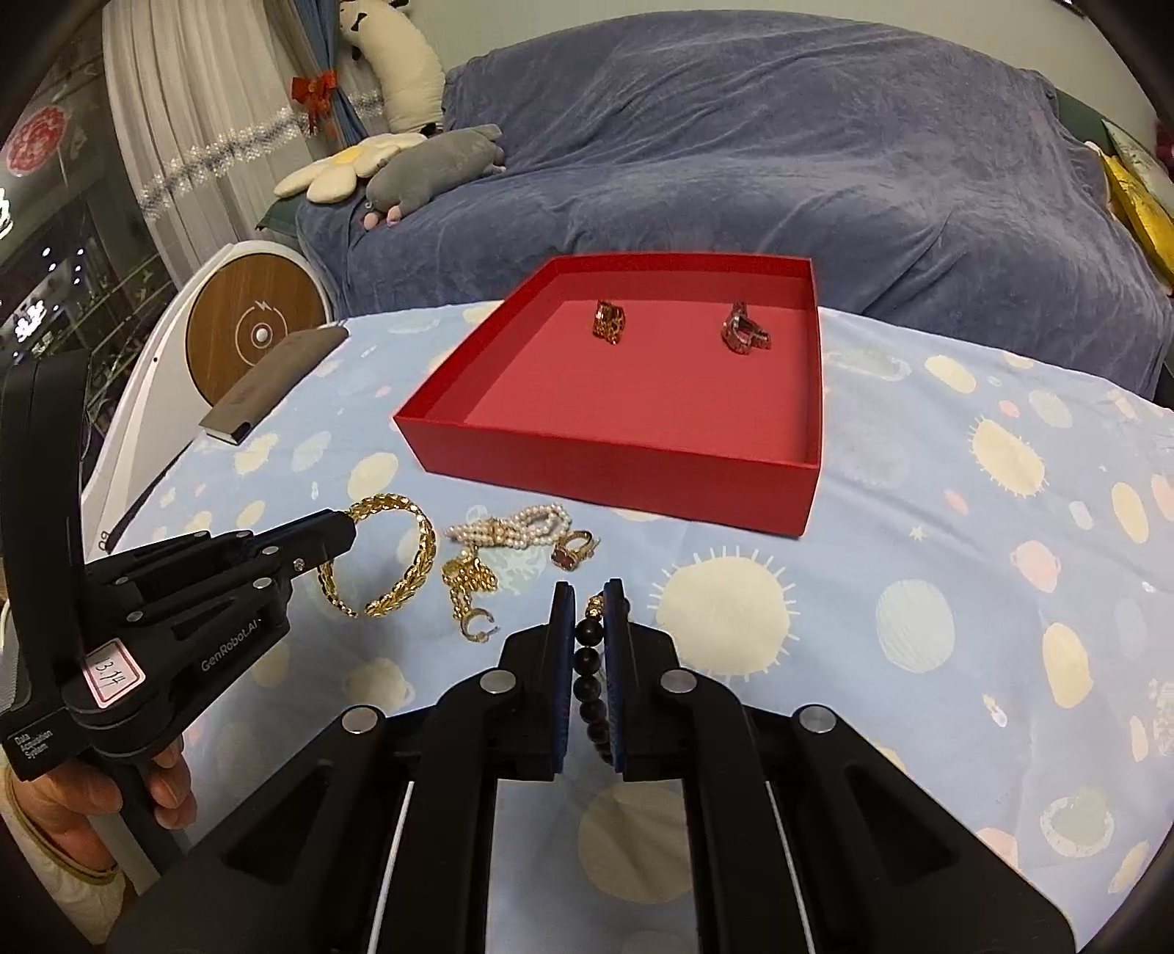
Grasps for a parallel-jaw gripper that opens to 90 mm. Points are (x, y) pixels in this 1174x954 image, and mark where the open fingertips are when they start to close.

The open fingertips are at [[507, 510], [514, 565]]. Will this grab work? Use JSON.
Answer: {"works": false, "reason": "blocked"}

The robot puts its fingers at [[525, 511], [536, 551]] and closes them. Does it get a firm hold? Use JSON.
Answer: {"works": false, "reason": "blocked"}

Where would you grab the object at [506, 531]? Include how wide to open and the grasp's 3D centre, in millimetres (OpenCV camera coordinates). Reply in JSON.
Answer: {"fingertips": [[477, 518], [490, 563]], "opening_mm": 33, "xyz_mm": [-56, 34, 240]}

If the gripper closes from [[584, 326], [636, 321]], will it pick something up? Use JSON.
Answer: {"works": true}

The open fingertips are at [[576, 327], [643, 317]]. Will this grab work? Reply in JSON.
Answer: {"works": true}

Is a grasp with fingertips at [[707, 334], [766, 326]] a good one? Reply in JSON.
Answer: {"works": true}

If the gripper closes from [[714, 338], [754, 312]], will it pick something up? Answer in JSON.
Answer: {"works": false, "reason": "slips"}

